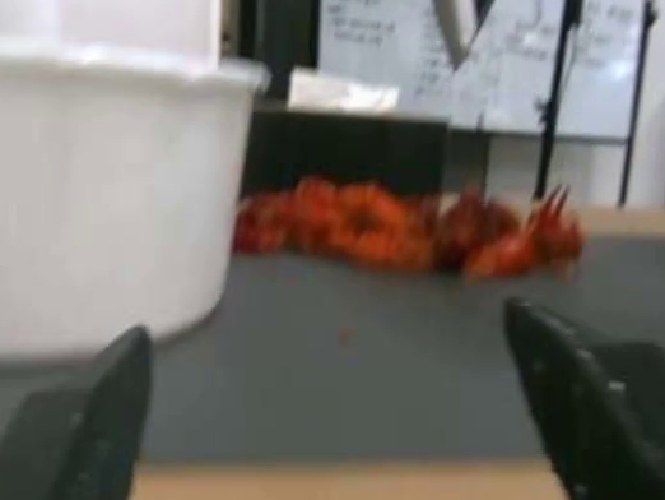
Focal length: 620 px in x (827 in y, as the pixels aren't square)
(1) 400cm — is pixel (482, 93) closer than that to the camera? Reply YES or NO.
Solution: YES
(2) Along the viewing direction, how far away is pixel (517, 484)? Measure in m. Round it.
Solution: About 0.20m from the camera.
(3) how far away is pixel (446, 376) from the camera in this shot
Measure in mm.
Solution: It's roughly 269mm from the lens.
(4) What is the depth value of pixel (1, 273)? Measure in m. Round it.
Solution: 0.22m, roughly.
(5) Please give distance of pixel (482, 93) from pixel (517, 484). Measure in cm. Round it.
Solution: Somewhere around 258cm.
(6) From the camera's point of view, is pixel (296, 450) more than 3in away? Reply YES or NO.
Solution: YES
